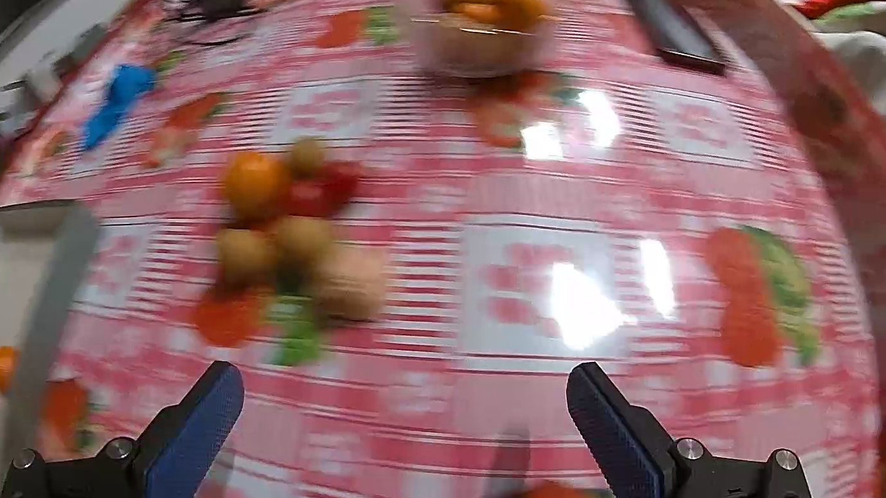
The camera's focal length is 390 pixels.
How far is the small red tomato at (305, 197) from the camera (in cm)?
19.0
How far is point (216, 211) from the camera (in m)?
0.210
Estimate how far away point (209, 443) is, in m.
0.084
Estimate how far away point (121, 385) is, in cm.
16.0
